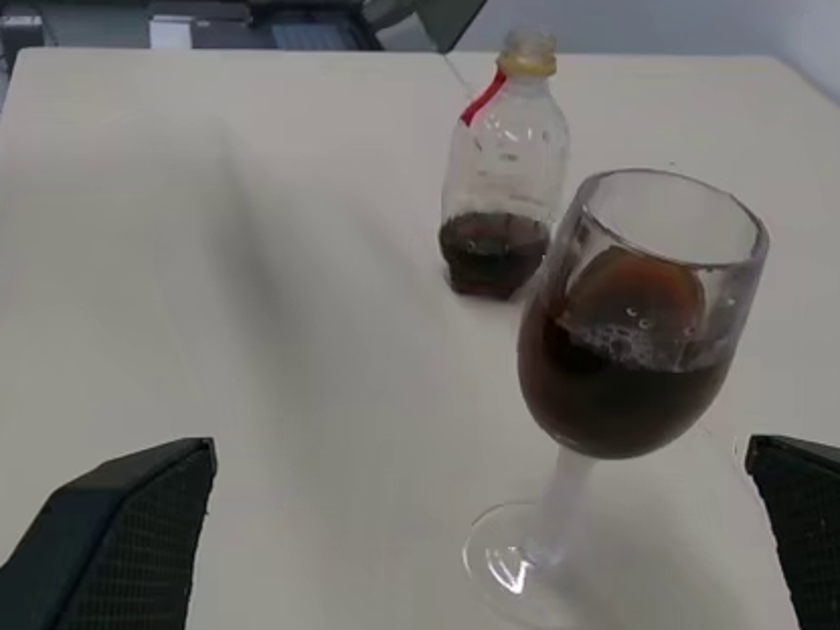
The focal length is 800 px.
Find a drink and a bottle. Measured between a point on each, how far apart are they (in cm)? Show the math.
Drink: pixel (490, 252), depth ≈ 47.0 cm
Bottle: pixel (509, 146), depth ≈ 43.8 cm
Offset across the image ≈ 5.3 cm
Depth offset = 47.0 - 43.8 = 3.2 cm
Straight-line distance = √(offset across the image² + depth offset²) = √(5.3² + 3.2²) = 6.2 cm
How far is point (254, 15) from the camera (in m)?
1.10
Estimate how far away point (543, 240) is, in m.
0.47
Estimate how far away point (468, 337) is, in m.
0.46
